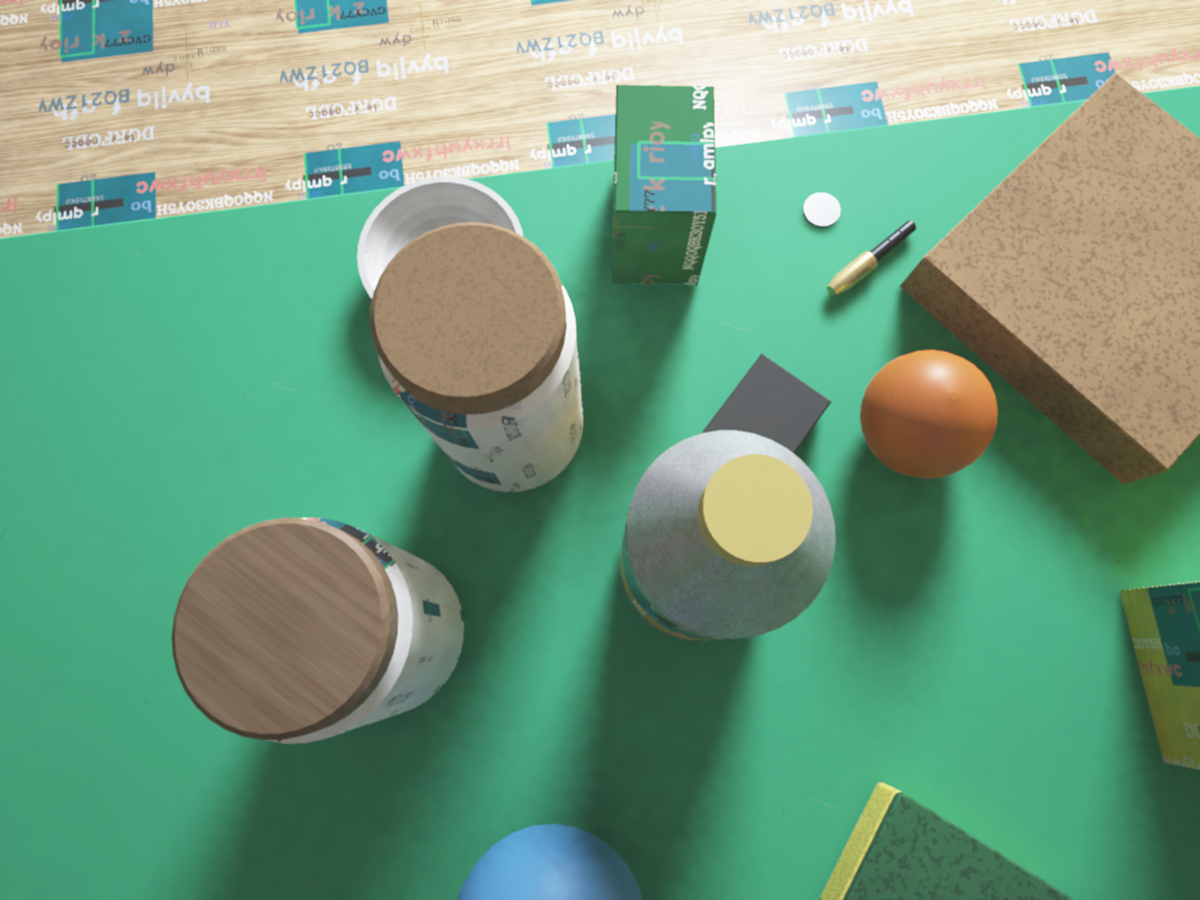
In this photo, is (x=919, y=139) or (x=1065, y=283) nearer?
(x=1065, y=283)

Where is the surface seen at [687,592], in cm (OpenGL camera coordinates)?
(2.7, -4.4, -25.2)

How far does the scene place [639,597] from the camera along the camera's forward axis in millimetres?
303

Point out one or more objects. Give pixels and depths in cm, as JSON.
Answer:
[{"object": "jar", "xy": [483, 352], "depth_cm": 25.2}, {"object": "box", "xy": [663, 183], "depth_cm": 34.2}]

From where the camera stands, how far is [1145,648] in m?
0.36

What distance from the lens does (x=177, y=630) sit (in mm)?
244

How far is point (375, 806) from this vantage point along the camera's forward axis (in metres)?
0.35

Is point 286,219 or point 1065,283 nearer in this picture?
point 1065,283

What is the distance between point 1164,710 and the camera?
13.77 inches

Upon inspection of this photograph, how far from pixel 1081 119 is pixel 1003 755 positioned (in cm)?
30.1

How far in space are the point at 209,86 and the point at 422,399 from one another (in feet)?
4.06

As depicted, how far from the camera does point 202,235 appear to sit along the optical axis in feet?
1.36

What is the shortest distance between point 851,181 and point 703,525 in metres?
0.27

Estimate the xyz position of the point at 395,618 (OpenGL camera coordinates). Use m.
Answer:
(-0.064, -0.053, -0.254)

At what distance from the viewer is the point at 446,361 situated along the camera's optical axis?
25.1 centimetres

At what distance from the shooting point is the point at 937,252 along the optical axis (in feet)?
1.24

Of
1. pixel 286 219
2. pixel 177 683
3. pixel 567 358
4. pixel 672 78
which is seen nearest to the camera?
pixel 567 358

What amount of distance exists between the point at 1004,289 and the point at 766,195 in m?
0.12
